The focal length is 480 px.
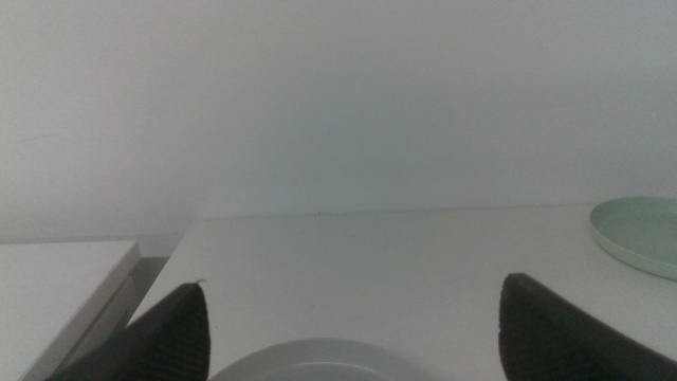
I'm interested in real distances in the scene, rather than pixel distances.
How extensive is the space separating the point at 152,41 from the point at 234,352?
37.8 cm

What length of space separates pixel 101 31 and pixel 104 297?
0.307 metres

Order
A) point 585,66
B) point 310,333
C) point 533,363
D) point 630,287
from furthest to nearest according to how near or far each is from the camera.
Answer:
point 585,66
point 630,287
point 310,333
point 533,363

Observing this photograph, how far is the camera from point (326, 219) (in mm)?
637

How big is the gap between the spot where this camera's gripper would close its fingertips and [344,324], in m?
0.323

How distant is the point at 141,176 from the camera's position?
63.2 cm

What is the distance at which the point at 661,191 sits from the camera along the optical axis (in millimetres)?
649

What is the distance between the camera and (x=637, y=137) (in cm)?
61.9

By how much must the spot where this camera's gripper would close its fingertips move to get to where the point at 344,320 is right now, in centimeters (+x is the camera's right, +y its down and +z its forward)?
(-0.3, 8.7, 31.7)

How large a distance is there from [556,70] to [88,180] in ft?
2.006

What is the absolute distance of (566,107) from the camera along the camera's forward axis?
1.978 feet

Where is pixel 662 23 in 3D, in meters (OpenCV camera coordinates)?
(0.377, -0.200, 0.565)

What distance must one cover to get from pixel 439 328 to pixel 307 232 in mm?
236

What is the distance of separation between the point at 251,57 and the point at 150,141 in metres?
0.170

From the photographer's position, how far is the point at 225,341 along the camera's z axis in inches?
16.37

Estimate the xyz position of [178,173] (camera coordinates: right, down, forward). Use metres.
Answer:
(-0.217, -0.026, 0.630)

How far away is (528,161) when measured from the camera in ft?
2.068

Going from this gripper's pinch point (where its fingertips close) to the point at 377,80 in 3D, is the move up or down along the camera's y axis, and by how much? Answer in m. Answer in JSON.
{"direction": "up", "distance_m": 0.166}

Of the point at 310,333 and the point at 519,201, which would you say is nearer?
the point at 310,333

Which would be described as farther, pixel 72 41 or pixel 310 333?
pixel 72 41

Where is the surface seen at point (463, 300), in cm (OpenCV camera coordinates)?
(11.4, 10.2, 45.5)

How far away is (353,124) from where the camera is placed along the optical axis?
60.7 centimetres

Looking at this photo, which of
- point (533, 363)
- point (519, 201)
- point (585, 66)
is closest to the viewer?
point (533, 363)

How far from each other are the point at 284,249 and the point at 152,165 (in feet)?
0.703

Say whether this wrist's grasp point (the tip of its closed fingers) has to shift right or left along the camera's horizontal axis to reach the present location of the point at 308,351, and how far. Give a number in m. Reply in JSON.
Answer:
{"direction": "left", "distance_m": 0.032}

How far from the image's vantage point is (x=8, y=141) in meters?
0.610

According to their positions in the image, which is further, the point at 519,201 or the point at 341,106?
the point at 519,201
